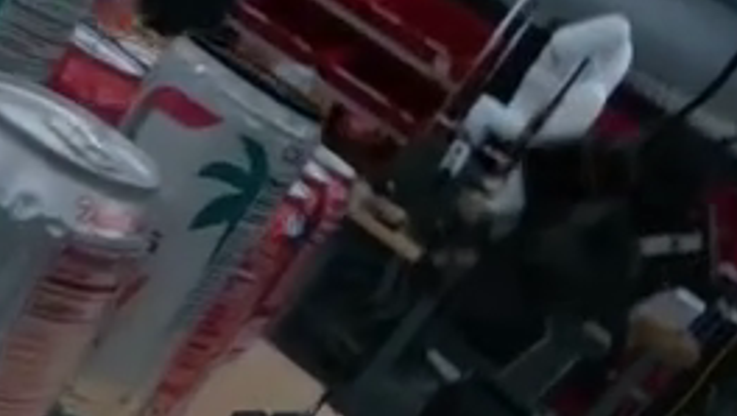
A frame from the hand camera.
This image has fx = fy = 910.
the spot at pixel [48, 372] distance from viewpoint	21 cm.
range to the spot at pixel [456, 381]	78 cm.
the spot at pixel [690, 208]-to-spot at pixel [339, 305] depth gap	331 cm.
